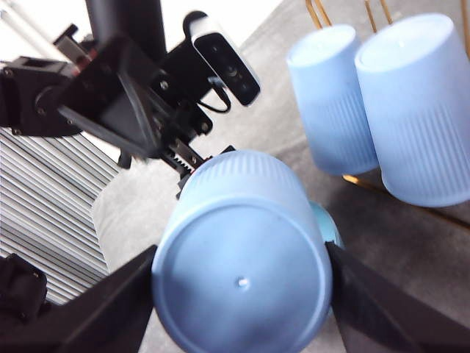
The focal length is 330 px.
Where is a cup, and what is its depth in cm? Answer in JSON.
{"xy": [413, 66], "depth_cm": 18.4}
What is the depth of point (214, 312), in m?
0.103
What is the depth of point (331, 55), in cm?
24.2
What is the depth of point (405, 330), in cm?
7.0
